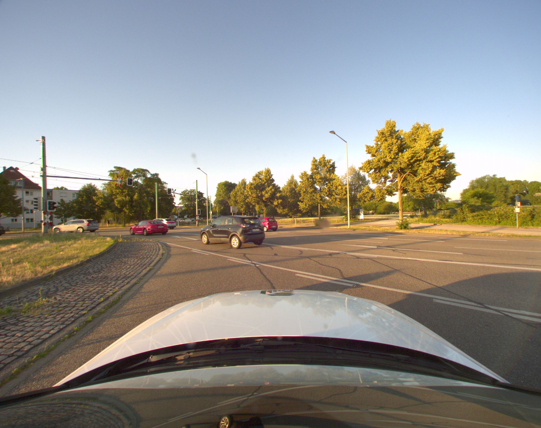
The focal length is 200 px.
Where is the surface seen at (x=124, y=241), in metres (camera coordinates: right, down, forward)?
(-9.48, 1.78, 12.83)

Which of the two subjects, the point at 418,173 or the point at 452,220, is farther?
the point at 452,220

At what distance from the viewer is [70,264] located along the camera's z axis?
5.85m

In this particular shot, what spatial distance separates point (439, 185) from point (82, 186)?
63780 mm

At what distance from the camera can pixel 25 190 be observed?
2395 inches

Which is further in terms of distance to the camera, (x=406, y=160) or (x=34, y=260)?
(x=406, y=160)

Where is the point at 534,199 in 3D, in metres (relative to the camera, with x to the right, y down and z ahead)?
(87.08, -4.56, 67.76)

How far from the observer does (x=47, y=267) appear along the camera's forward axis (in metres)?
5.57

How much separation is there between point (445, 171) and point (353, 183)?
1528cm

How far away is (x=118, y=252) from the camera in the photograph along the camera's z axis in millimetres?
8622

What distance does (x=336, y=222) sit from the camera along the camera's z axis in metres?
32.1

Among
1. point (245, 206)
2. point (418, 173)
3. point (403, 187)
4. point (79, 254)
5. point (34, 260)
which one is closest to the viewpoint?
point (34, 260)

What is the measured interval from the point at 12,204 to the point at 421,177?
58909mm

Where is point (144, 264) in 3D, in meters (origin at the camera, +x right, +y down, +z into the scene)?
(-4.02, 1.58, 6.27)

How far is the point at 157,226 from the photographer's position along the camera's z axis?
1762cm

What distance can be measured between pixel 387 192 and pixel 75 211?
59579mm

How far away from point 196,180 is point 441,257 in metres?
37.7

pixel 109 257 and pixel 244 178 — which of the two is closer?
pixel 109 257

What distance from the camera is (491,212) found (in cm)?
2134

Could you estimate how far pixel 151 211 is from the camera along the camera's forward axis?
191 ft

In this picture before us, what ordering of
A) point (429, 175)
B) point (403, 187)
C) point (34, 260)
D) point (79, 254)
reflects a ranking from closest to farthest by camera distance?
point (34, 260)
point (79, 254)
point (429, 175)
point (403, 187)

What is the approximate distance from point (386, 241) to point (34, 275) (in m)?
13.8

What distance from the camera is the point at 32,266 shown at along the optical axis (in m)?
5.60
